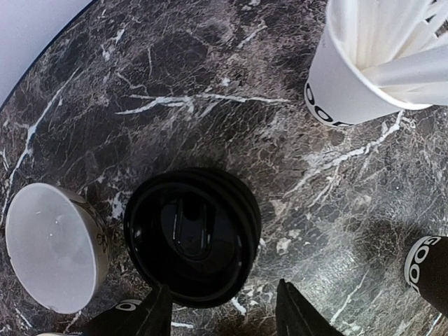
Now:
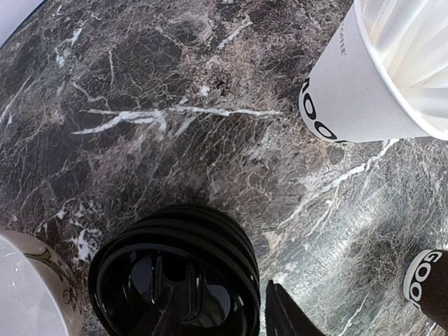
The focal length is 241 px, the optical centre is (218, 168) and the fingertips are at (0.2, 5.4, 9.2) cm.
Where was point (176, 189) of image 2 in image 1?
[199, 159]
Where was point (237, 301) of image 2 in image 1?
[236, 242]
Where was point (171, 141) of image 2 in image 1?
[197, 120]
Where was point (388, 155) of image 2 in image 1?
[388, 141]
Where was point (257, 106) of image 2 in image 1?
[269, 95]
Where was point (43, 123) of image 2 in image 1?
[90, 105]
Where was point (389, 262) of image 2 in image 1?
[389, 243]
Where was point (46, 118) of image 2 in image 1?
[93, 101]
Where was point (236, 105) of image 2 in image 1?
[251, 93]
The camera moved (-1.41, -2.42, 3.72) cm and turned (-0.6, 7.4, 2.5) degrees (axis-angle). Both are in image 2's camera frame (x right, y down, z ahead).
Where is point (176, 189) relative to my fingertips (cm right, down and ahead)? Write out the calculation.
In image 1: (199, 159)
Lens distortion: small
Corrected for the turn = (199, 159) rotated by (0.6, -7.4, -2.5) degrees = (167, 158)
Parallax in y = 158 − 189 = -31 px
Pixels from centre = 158 − 168 = -10 px
Depth = (focal length × move down − pixels from centre × move ahead) ÷ parallax = (241 × (-2.42) − (-10) × 3.72) ÷ (-31) = (-583.22 − (-37.2)) ÷ (-31) = -546.02 ÷ (-31) = 17.6 cm
Right of the camera = (x − centre x) × depth ÷ focal length = (176 − 218) × 17.6 ÷ 241 = -3.1 cm
Down from the camera = (y − centre y) × depth ÷ focal length = (189 − 168) × 17.6 ÷ 241 = 1.5 cm
From the fingertips = (right, down, depth) − fingertips = (-3.1, 1.5, 17.6) − (0.2, 5.4, 9.2) = (-3.3, -3.9, 8.4) cm
Would the fingertips close on that exact spot? no
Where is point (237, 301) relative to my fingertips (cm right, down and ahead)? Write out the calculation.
In image 1: (236, 242)
Lens distortion: too large to triangulate
Depth ≈ 10.0 cm
Right of the camera ≈ 0.9 cm
Down from the camera ≈ 6.2 cm
From the fingertips = (right, down, depth) − fingertips = (0.9, 6.2, 10.0) − (0.2, 5.4, 9.2) = (0.7, 0.8, 0.8) cm
Would the fingertips close on that exact spot? maybe
